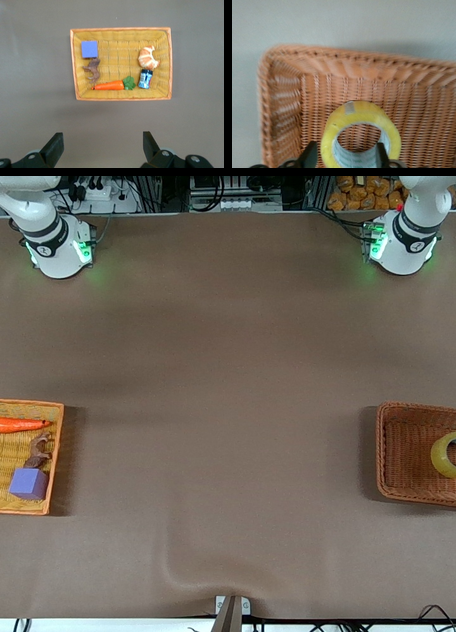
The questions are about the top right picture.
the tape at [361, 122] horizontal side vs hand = right
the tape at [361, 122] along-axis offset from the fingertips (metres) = 0.05
